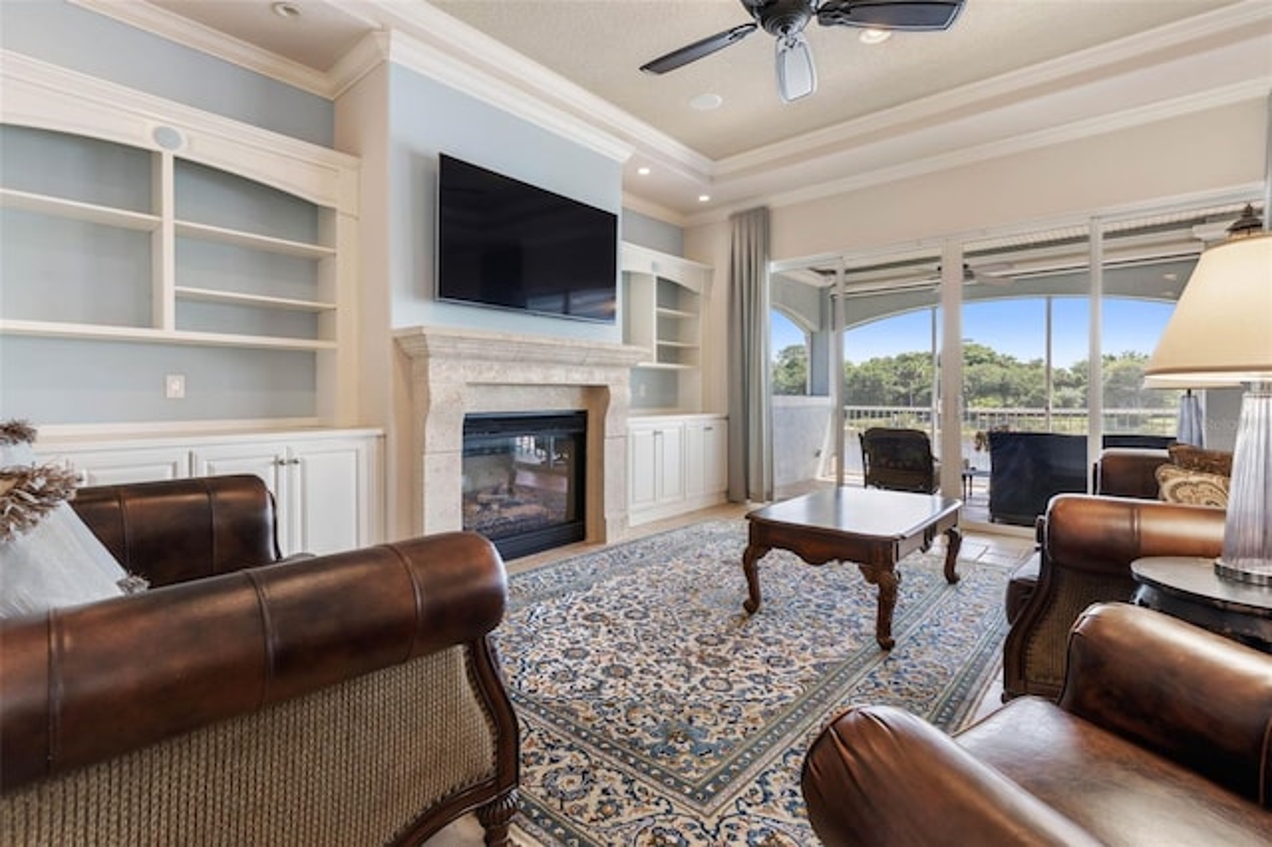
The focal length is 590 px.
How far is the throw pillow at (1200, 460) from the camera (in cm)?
220.5
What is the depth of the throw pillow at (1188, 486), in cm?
205.6
